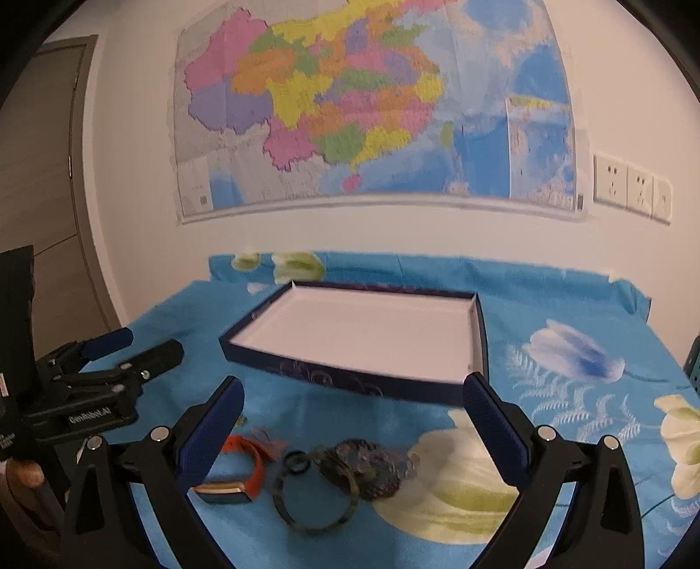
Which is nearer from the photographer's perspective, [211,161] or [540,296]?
[540,296]

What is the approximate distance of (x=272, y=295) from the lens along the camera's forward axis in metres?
0.400

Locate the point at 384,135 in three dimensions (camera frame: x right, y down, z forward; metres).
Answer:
(0.055, -0.282, 0.388)

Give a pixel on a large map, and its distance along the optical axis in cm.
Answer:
(362, 109), 37.4 cm

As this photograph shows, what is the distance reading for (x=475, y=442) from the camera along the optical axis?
0.596ft

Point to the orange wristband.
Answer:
(258, 457)

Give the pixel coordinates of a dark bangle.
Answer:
[315,507]

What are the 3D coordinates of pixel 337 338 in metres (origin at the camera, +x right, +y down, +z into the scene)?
(-0.018, 0.044, 0.335)

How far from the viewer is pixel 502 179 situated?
1.182ft

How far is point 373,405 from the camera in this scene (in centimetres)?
23.7

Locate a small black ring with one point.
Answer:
(297, 464)

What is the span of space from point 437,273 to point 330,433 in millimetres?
330

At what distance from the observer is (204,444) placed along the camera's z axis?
6.7 cm

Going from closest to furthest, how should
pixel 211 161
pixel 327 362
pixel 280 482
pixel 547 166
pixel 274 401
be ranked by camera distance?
pixel 280 482, pixel 274 401, pixel 327 362, pixel 547 166, pixel 211 161

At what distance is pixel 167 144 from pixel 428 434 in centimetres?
85.8

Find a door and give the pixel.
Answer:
(39, 174)

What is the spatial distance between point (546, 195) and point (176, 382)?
61.7cm

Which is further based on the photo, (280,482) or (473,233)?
(473,233)

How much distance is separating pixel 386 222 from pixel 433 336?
9.27 inches

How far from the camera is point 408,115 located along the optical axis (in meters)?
0.359

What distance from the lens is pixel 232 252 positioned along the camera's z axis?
60.2 centimetres

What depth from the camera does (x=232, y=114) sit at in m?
0.439
